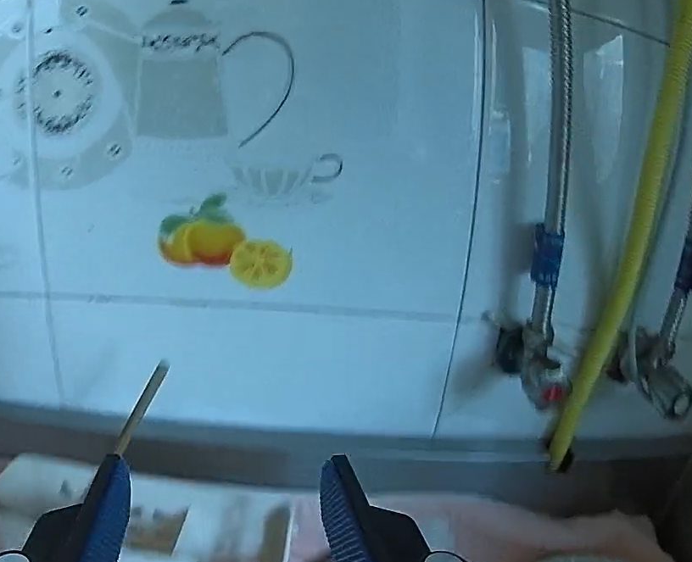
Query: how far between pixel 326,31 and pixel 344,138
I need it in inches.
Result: 3.0 inches
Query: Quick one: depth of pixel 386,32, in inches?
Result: 13.2 inches
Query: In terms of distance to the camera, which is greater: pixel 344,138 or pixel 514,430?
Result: Pixel 514,430
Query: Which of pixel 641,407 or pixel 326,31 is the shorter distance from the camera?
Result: Pixel 326,31
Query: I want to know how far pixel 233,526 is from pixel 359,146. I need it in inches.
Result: 10.7 inches
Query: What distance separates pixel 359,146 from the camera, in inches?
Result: 14.1 inches
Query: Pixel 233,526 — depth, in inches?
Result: 12.2 inches
